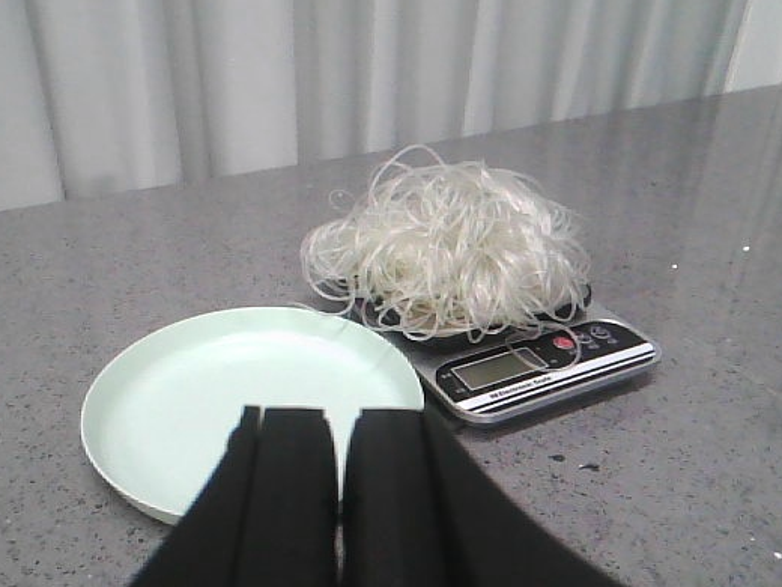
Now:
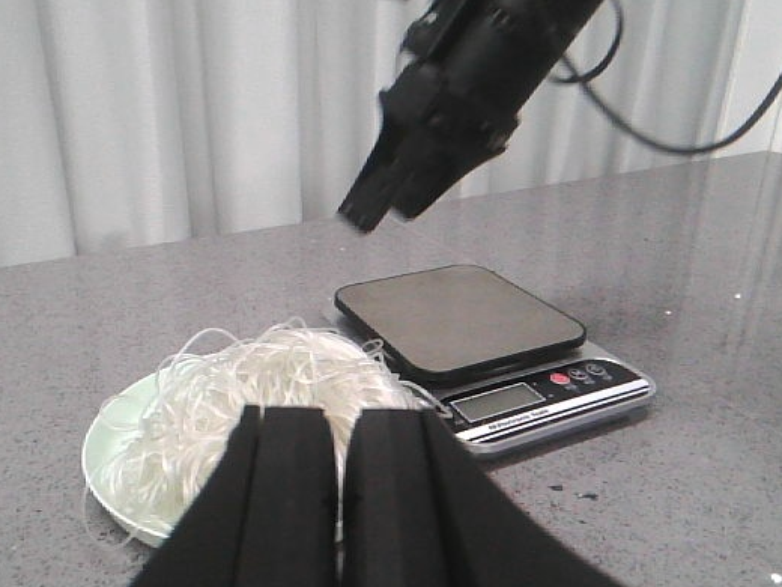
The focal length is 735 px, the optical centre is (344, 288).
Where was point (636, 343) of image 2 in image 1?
[641, 300]
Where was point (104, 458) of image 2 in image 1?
[101, 425]
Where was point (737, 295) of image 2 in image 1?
[745, 247]
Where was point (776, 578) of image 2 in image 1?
[777, 555]
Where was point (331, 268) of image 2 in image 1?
[329, 216]
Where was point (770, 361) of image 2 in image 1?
[777, 320]
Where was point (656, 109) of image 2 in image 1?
[669, 36]
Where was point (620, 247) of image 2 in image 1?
[626, 193]
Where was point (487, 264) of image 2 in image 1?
hidden
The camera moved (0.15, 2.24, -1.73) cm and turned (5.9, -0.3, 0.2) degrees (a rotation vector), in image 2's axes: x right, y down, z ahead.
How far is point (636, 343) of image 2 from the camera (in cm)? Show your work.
Same point in image 1: (641, 300)
Lens distortion: small
Corrected for the turn = (641, 300) rotated by (-5.9, 0.3, -0.2) degrees = (648, 375)
Disparity in y = 375 - 343 = 32 px
Pixels from centre = 375 - 288 = 87 px
Depth = (focal length * move down - pixels from centre * move ahead) / disparity = (735 * 2.24 - 87 * (-1.73)) / 32 = (1646.4 - (-150.51)) / 32 = 1796.91 / 32 = 56.2 cm
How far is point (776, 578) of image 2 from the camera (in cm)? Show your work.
Same point in image 1: (777, 555)
Lens distortion: small
Corrected for the turn = (777, 555) rotated by (-5.9, 0.3, -0.2) degrees = (803, 644)
Disparity in y = 644 - 578 = 66 px
Pixels from centre = 644 - 288 = 356 px
Depth = (focal length * move down - pixels from centre * move ahead) / disparity = (735 * 2.24 - 356 * (-1.73)) / 66 = (1646.4 - (-615.88)) / 66 = 2262.28 / 66 = 34.3 cm
